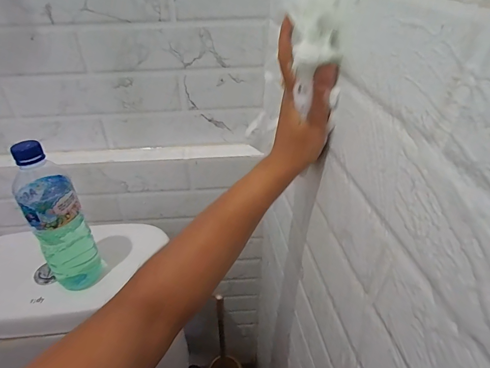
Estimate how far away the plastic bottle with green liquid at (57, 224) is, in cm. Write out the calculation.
Edges: (19, 142), (90, 287)
Real size ≈ 22.1 cm
Size in the image = √((90 - 19)² + (287 - 142)²) = 161 px
Focal length ≈ 320 px
Depth = focal length · real size / size in the image = 320 · 22.1 / 161 = 43.9 cm
